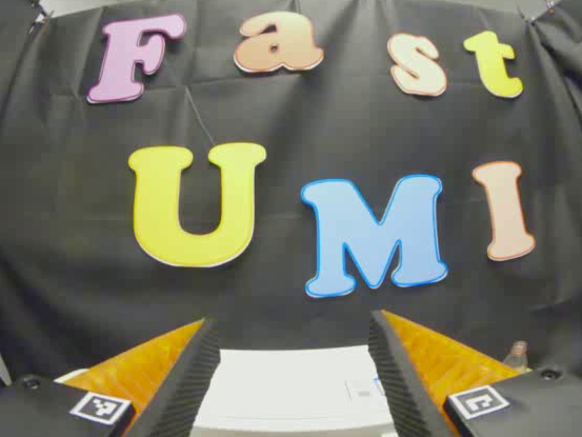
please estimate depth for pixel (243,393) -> It's about 44.4 centimeters away.
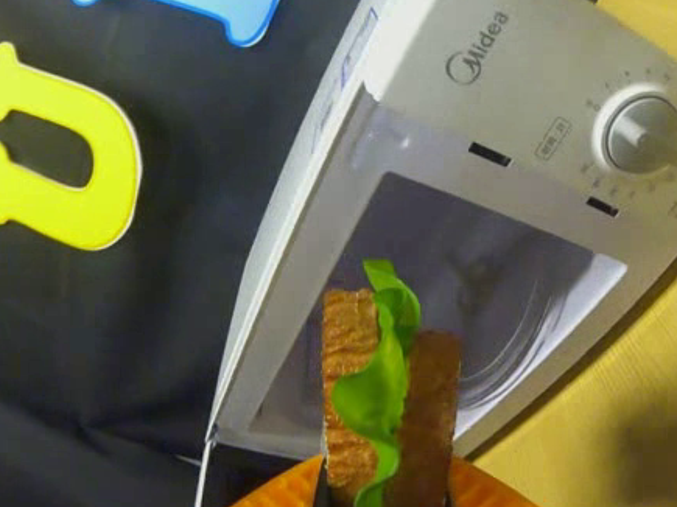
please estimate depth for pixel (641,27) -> It's about 38.5 centimeters away.
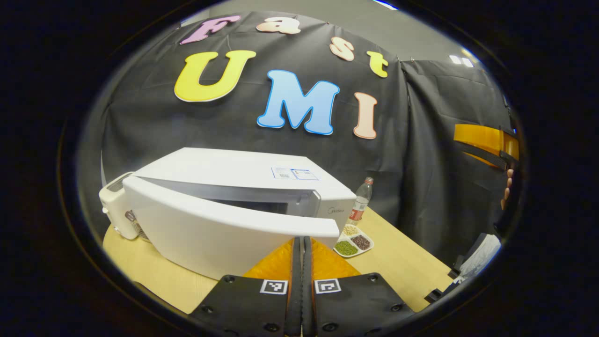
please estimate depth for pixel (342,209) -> It's about 24.9 centimeters away.
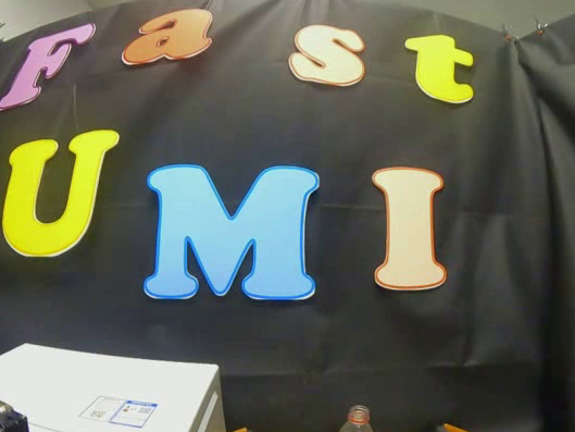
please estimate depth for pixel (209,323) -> It's about 64.9 centimeters away.
